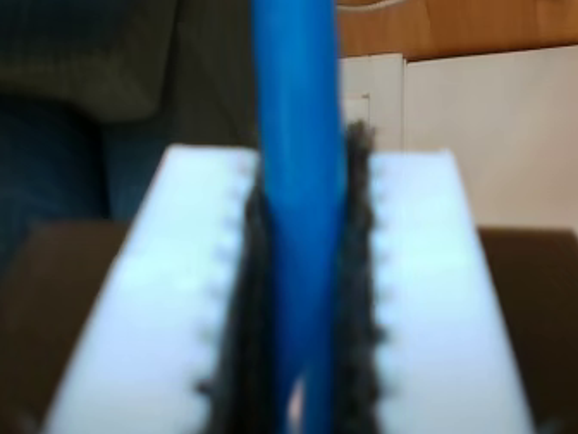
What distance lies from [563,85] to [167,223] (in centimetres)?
221.8

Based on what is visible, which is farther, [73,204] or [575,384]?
[73,204]

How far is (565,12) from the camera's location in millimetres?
2246

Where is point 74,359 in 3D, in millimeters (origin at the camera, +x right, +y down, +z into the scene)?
(-15, 10, 77)

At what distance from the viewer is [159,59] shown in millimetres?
1237

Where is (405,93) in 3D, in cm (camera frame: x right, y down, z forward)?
(25.8, -27.4, 231.4)

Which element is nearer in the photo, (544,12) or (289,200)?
(289,200)

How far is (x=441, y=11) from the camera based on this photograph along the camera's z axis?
228.5 centimetres

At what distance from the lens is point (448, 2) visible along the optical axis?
88.78 inches

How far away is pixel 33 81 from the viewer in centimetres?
117.7

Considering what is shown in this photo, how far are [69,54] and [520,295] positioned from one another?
1.104 metres

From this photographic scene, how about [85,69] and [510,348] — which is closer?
[510,348]

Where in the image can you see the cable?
(286, 31)

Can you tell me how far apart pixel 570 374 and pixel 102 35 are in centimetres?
111.2

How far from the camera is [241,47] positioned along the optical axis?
1481 mm

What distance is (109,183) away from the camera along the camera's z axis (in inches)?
49.40

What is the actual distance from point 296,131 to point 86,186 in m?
1.135

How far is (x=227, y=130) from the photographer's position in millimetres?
1424
